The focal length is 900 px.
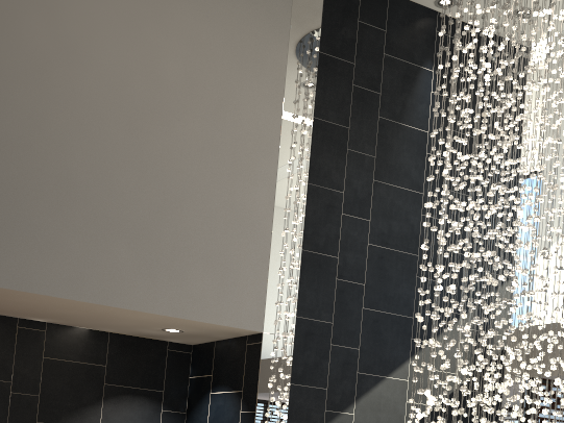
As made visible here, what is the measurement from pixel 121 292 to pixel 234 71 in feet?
6.73

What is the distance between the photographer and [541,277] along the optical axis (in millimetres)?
7085

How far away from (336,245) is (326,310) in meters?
0.57

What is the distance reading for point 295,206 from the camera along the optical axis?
7.63m

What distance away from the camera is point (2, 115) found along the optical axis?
648cm

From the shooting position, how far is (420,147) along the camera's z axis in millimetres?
8458

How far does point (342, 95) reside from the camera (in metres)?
8.10

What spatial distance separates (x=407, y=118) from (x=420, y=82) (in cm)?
37

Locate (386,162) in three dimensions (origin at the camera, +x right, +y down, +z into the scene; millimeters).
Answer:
(894, -399, 8223)

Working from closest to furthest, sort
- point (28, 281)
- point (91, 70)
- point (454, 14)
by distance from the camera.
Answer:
1. point (28, 281)
2. point (91, 70)
3. point (454, 14)

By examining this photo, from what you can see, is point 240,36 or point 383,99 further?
point 383,99

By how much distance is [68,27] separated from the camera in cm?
689

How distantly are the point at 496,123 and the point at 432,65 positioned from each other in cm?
145

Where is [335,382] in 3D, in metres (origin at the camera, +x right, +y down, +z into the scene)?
(0.46, 1.42, 7.51)

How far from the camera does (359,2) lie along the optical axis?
8.38 metres

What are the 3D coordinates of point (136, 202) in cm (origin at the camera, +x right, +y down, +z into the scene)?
(-110, -7, 688)

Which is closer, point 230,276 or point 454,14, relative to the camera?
point 230,276

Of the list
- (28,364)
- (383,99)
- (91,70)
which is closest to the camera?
(91,70)

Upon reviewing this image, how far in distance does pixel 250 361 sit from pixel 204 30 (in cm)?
261

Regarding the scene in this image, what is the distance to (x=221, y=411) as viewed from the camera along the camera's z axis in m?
7.54

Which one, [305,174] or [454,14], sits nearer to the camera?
[305,174]

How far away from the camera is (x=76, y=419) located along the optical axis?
7.56 meters

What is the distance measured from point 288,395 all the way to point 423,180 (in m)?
2.40
